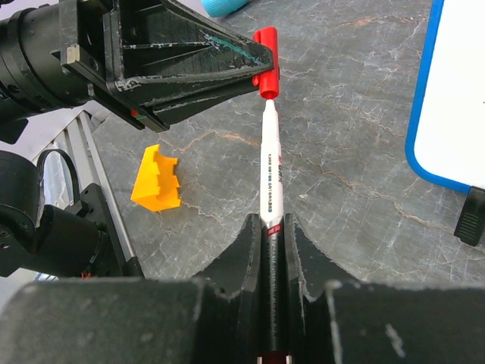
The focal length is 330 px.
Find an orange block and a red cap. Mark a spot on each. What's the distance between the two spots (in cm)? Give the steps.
Orange block: at (156, 196), depth ≈ 32.0 cm
Red cap: at (265, 80), depth ≈ 18.0 cm
Offset in the image plane ≈ 13.3 cm
Depth offset = 32.0 − 18.0 = 14.0 cm
Distance = √(offset in the image plane² + depth offset²) = √(13.3² + 14.0²) = 19.3 cm
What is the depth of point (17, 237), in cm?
26.1
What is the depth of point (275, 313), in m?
0.099
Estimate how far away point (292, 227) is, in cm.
12.0
